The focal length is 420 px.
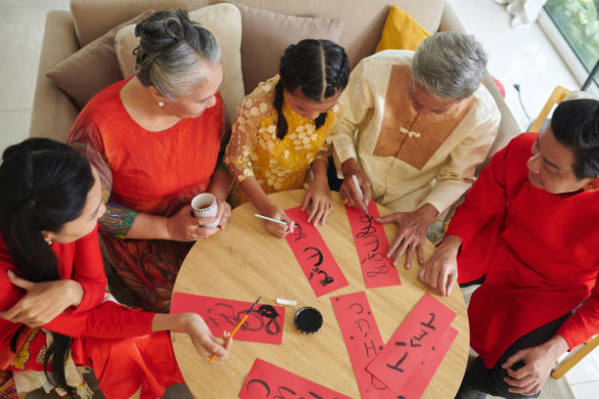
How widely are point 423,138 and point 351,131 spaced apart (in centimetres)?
31

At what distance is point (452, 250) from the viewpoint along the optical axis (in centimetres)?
148

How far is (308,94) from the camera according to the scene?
131 cm

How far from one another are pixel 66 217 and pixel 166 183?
0.50m

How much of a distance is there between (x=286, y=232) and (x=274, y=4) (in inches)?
50.7

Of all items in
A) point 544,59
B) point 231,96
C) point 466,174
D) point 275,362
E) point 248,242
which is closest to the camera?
point 275,362

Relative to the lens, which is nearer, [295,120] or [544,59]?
[295,120]

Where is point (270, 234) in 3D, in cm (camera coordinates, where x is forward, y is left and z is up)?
(145, 10, -12)

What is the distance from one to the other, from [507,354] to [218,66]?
1.38m

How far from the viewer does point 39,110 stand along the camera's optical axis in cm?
170

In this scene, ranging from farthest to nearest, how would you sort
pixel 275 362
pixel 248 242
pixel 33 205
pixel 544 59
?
1. pixel 544 59
2. pixel 248 242
3. pixel 275 362
4. pixel 33 205

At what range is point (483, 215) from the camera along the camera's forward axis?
1.63 m

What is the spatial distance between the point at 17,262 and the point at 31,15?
2980mm

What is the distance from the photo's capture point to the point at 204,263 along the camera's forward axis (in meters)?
1.34

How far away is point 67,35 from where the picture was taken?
1937mm

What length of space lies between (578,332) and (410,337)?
24.1 inches

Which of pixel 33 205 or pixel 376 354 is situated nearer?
pixel 33 205

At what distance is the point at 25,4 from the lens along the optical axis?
130 inches

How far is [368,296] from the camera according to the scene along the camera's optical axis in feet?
4.33

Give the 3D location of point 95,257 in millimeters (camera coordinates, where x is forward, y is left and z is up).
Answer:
(1275, 621, -177)

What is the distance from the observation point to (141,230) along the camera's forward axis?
1489mm

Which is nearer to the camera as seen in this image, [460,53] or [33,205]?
[33,205]

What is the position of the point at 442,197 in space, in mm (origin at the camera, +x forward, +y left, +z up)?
(1643, -562, 10)
